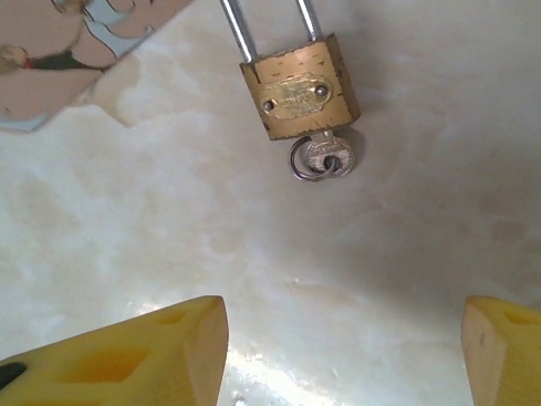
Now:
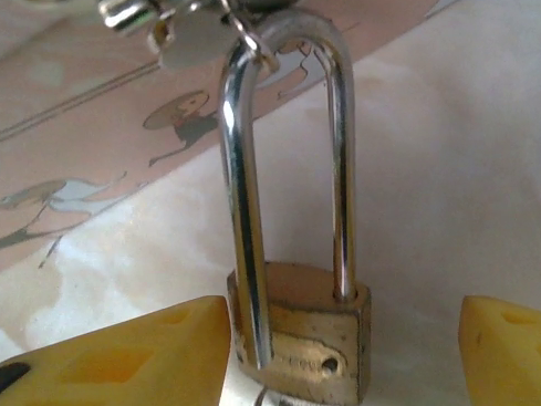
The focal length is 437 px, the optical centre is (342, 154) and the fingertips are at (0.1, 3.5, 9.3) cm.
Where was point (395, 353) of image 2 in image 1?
[380, 87]
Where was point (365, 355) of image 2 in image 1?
[345, 78]
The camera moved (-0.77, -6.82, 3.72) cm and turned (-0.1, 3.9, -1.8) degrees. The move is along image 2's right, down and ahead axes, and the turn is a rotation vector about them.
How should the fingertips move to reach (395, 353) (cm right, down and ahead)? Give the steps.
Same point in image 1: (380, 87)
Lens distortion: small
With the camera's turn undone = (380, 87) rotated by (0.1, -3.9, 1.8) degrees = (352, 87)
Shift in y = 87 - 353 = -266 px
Pixels from centre = 87 - 154 = -67 px
Depth = (focal length × move down - pixels from centre × move ahead) / shift = (437 × (-6.82) - (-67) × 3.72) / (-266) = (-2980.34 - (-249.24)) / (-266) = -2731.1 / (-266) = 10.3 cm
Right of the camera = (x - centre x) × depth / focal length = (395 - 342) × 10.3 / 437 = 1.2 cm
Down from the camera = (y - centre y) × depth / focal length = (353 - 154) × 10.3 / 437 = 4.7 cm
Offset = (right, down, depth) - fingertips = (1.2, 4.7, 10.3) - (0.1, 3.5, 9.3) = (1.1, 1.2, 1.0) cm
If I closed now, would that point be between the fingertips? maybe
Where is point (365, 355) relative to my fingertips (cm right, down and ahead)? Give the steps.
Same point in image 1: (345, 78)
Lens distortion: small
With the camera's turn undone = (345, 78) rotated by (0.1, -3.9, 1.8) degrees = (318, 77)
Shift in y = 77 - 355 = -278 px
Pixels from centre = 77 - 154 = -77 px
Depth = (focal length × move down - pixels from centre × move ahead) / shift = (437 × (-6.82) - (-77) × 3.72) / (-278) = (-2980.34 - (-286.44)) / (-278) = -2693.9 / (-278) = 9.7 cm
Right of the camera = (x - centre x) × depth / focal length = (365 - 342) × 9.7 / 437 = 0.5 cm
Down from the camera = (y - centre y) × depth / focal length = (355 - 154) × 9.7 / 437 = 4.5 cm
Offset = (right, down, depth) - fingertips = (0.5, 4.5, 9.7) - (0.1, 3.5, 9.3) = (0.4, 1.0, 0.4) cm
If I closed now, would that point be between the fingertips? maybe
